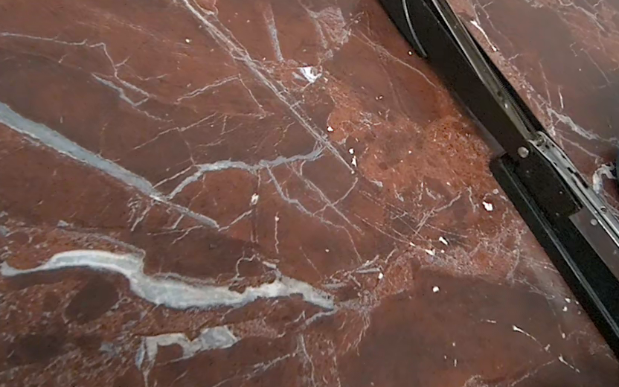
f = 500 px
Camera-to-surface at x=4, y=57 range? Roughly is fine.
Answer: 21 cm.
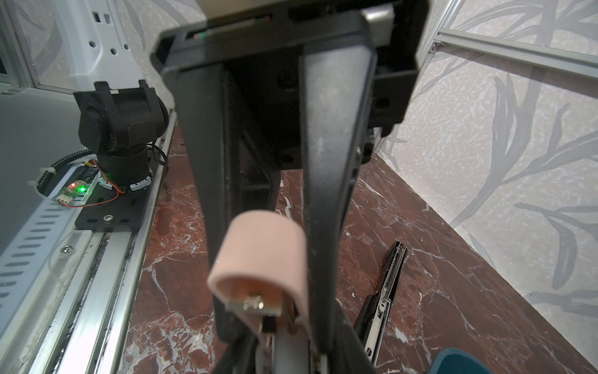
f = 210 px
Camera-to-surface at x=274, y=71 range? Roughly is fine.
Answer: 7 cm.
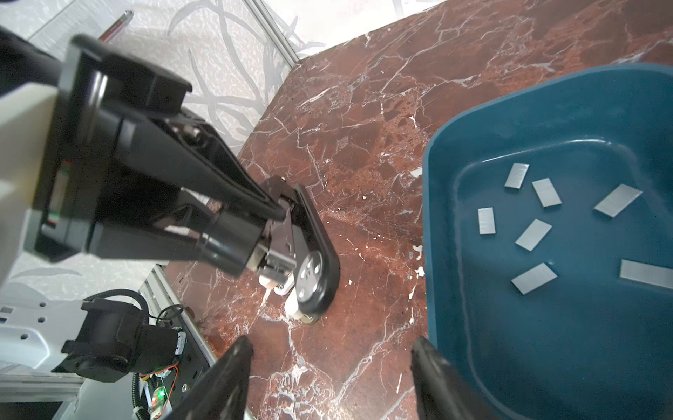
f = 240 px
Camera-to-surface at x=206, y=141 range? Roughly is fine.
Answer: 14 cm.
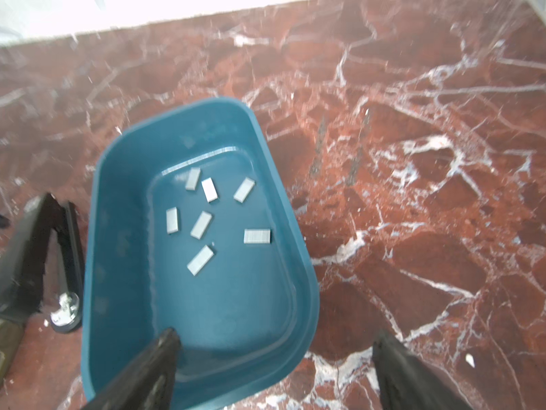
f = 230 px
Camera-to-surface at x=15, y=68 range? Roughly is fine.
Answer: 48 cm.
